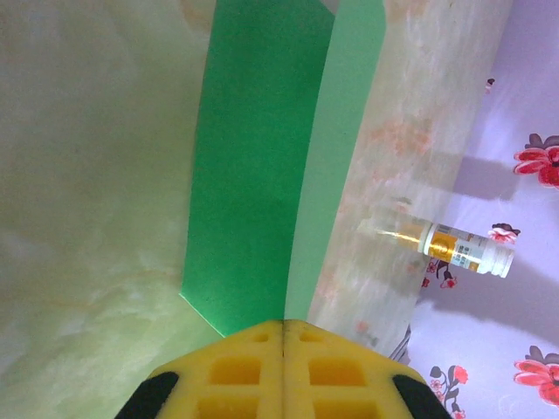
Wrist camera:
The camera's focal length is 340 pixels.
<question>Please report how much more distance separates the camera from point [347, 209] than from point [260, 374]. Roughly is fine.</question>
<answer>approximately 14cm</answer>
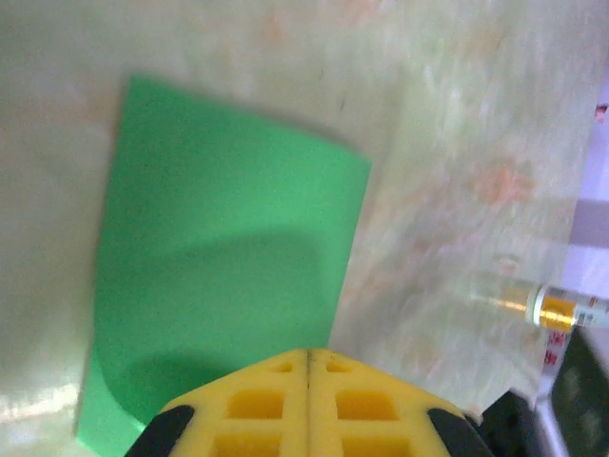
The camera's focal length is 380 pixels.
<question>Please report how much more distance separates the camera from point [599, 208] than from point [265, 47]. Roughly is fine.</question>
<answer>approximately 42cm</answer>
